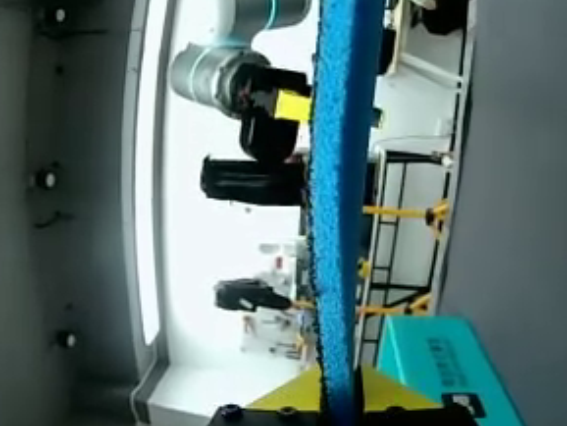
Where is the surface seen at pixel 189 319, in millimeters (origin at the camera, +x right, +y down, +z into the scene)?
(-919, 1005, 3824)

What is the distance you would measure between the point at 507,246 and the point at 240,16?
1.735 ft

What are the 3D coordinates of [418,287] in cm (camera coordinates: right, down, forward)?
(115.2, 64.8, 339.2)

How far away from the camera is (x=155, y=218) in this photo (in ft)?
11.66

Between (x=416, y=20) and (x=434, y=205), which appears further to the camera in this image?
(x=434, y=205)

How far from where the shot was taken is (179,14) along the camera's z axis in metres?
3.13

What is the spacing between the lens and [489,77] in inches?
28.01

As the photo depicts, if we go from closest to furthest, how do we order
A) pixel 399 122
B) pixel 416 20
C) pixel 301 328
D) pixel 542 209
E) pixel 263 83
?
pixel 263 83, pixel 542 209, pixel 416 20, pixel 399 122, pixel 301 328

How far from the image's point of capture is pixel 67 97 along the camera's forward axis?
9.947ft

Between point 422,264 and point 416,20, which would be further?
point 422,264

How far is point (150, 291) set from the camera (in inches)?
135.51

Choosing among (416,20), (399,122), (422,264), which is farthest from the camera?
(422,264)

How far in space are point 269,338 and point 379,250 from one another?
4.315 ft

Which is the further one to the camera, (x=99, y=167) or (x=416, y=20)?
(x=99, y=167)

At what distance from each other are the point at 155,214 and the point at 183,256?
44.2 centimetres

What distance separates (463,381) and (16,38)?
3.28 m

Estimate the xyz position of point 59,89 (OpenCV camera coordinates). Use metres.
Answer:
(-1.918, -1.012, 3.028)

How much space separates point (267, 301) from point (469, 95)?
2203 mm

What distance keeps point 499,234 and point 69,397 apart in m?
3.99

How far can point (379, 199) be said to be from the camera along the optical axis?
8.937ft

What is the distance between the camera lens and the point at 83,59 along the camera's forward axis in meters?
2.96

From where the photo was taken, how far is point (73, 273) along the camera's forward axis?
3384mm

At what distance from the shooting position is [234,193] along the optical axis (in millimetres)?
2444
